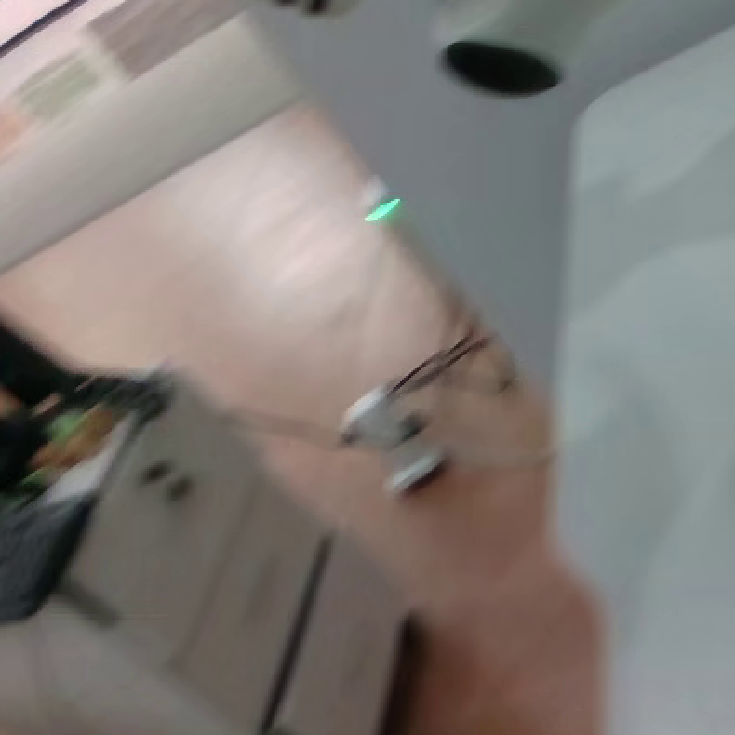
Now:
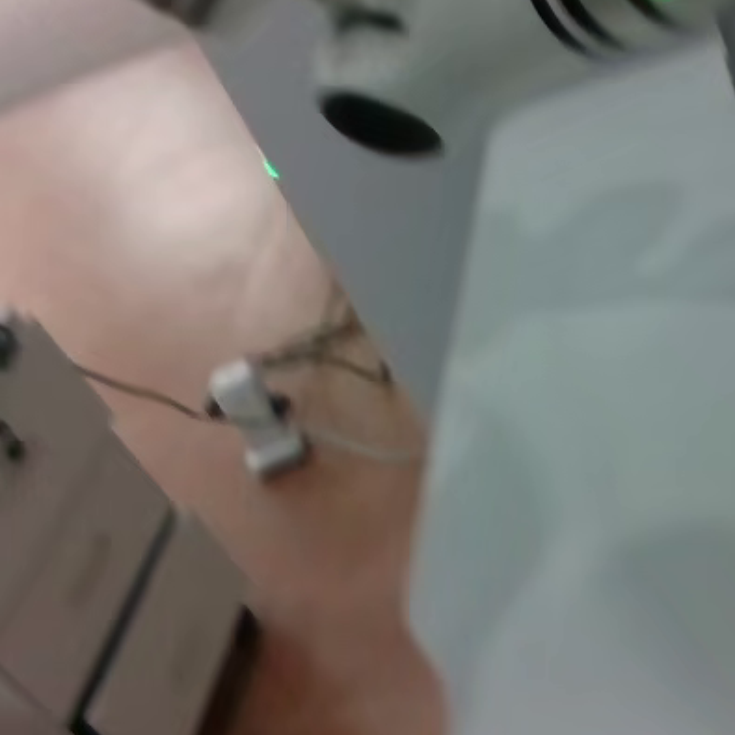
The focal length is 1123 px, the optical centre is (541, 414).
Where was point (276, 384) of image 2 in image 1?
[407, 404]
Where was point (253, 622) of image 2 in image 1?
[416, 628]
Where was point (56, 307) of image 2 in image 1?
[197, 368]
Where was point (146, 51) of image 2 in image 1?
[245, 121]
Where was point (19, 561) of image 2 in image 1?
[197, 587]
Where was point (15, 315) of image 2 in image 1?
[165, 364]
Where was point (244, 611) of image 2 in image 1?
[406, 618]
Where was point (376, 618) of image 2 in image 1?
[530, 611]
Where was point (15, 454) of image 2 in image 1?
[180, 493]
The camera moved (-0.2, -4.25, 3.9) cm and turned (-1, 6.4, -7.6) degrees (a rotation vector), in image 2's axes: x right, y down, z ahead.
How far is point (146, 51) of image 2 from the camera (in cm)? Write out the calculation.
In image 1: (245, 121)
Lens distortion: small
Corrected for the turn = (245, 121) rotated by (1, -6.4, 7.6) degrees = (150, 43)
Shift in y = 43 - 51 = -8 px, too small to triangulate
Estimated depth ≈ 395.5 cm
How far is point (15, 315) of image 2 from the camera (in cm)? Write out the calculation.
In image 1: (165, 364)
Lens distortion: too large to triangulate
Estimated depth ≈ 129.8 cm
